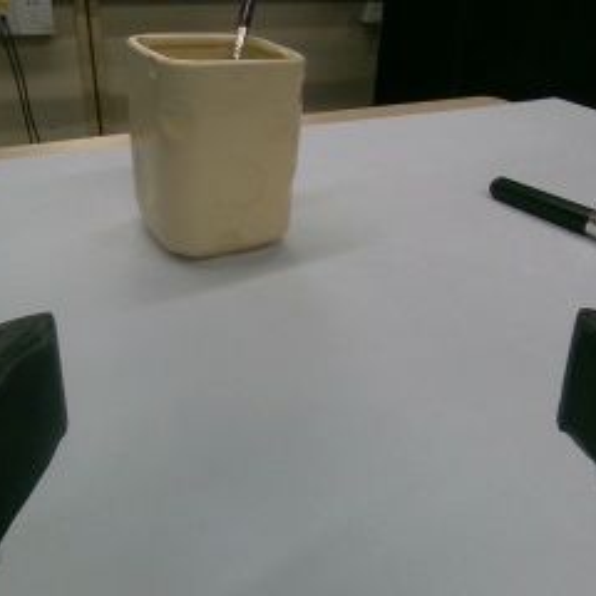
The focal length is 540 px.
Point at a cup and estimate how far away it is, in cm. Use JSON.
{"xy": [217, 105], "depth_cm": 26.2}
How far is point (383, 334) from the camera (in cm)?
26.7
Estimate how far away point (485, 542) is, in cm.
17.7
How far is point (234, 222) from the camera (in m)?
0.304
